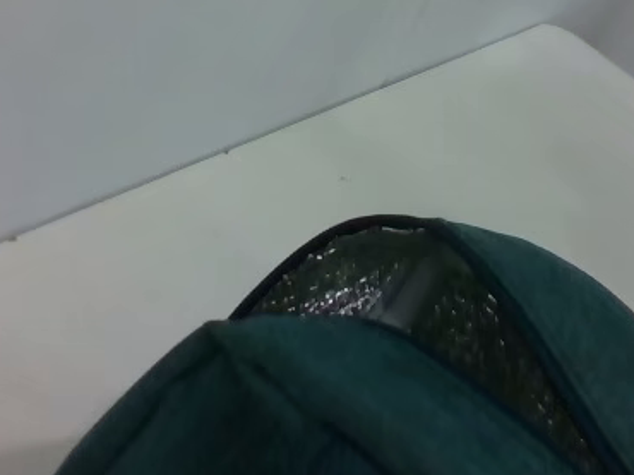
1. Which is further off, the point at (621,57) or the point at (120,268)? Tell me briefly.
The point at (621,57), I'd say.
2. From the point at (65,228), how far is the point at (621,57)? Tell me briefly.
I'd say 30.6 inches.
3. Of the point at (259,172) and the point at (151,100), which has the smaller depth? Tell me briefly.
The point at (151,100) is closer.
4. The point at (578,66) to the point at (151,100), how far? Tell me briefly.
Around 16.9 inches.
